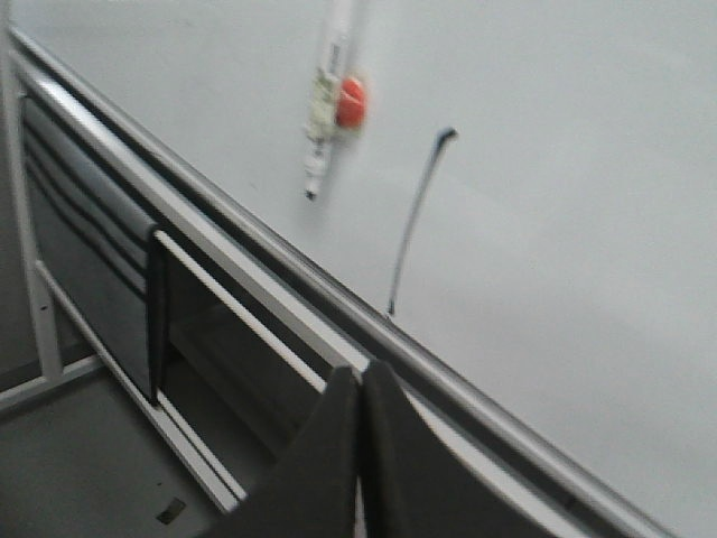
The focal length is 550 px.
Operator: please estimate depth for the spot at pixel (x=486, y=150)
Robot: The depth is 0.274 metres.
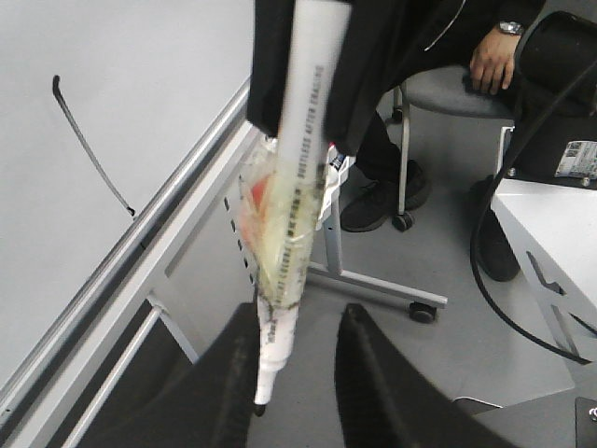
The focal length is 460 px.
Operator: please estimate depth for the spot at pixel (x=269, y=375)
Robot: The depth is 0.146 metres.
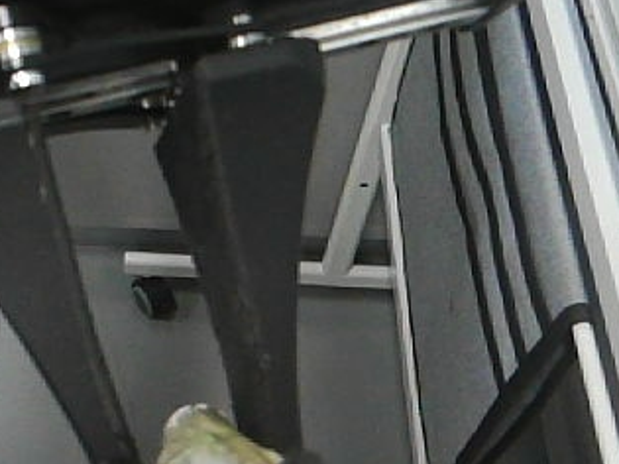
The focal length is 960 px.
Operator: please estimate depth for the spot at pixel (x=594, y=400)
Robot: The depth is 0.502 metres.
